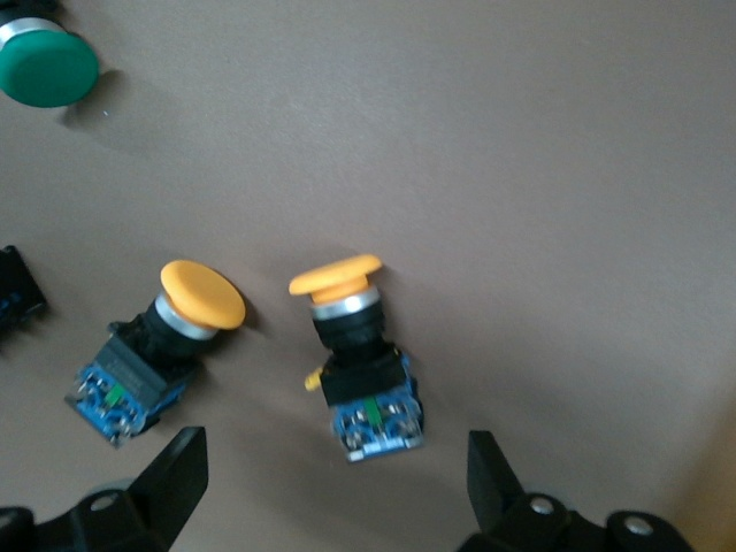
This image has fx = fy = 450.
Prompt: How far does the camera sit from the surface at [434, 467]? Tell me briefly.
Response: The camera sees the surface at [434, 467] at a depth of 20.3 cm.

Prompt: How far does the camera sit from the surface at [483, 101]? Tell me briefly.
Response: The camera sees the surface at [483, 101] at a depth of 18.7 cm.

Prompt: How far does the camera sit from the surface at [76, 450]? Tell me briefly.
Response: The camera sees the surface at [76, 450] at a depth of 21.8 cm.

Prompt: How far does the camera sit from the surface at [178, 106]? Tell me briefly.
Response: The camera sees the surface at [178, 106] at a depth of 19.8 cm.

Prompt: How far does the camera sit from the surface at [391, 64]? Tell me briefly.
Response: The camera sees the surface at [391, 64] at a depth of 18.9 cm.

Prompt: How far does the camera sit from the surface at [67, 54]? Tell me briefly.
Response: The camera sees the surface at [67, 54] at a depth of 17.7 cm.

